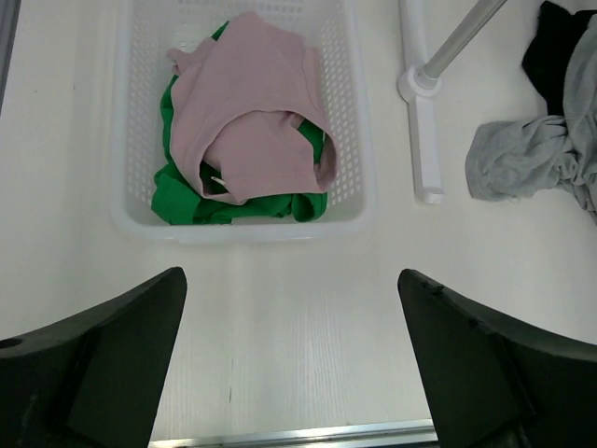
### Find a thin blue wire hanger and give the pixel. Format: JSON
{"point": null}

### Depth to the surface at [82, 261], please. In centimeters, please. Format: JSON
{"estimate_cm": 41.5}

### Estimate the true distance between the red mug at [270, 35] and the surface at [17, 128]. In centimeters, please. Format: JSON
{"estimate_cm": null}

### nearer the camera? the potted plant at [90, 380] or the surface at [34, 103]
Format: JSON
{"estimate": null}

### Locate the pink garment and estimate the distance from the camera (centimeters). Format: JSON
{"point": [252, 112], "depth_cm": 38.6}

